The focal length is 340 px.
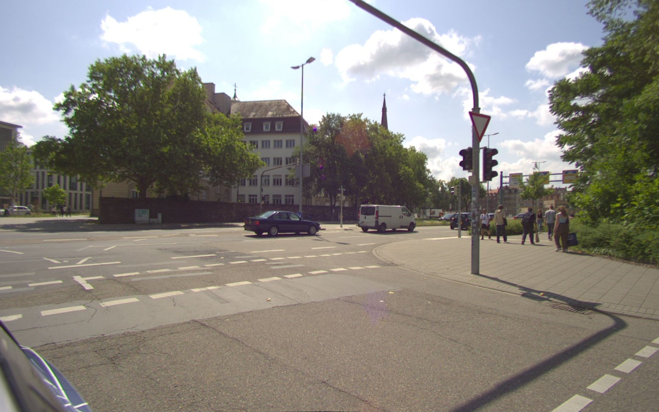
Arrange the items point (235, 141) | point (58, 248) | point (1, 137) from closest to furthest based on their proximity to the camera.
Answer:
point (58, 248) < point (235, 141) < point (1, 137)

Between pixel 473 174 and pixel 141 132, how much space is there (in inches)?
1358

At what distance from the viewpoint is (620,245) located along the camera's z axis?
420 inches

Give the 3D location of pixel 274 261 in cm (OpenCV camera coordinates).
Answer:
(-168, 182, 1141)

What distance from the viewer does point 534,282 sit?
8.29 meters

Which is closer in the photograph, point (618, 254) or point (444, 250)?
point (618, 254)

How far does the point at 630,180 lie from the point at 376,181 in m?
46.1

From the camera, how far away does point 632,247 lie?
10.4 metres

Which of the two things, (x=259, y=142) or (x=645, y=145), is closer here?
(x=645, y=145)

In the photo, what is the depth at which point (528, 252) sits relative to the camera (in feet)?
46.2

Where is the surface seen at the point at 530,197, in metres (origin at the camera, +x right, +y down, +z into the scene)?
(17.97, -0.61, 29.91)

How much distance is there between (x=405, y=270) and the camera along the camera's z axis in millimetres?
10399

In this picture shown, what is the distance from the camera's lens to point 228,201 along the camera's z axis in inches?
2475

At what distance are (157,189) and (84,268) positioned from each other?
3408cm

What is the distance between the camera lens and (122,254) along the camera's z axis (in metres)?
11.9

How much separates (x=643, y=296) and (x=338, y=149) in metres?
53.7

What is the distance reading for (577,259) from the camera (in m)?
12.0

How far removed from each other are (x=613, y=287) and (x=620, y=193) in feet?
25.6

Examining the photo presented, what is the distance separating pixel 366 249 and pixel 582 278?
921 centimetres

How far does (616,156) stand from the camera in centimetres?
1369

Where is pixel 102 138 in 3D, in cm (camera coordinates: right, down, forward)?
(-1918, -559, 2965)

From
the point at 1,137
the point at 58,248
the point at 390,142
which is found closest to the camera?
the point at 58,248

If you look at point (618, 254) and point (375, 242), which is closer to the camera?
point (618, 254)
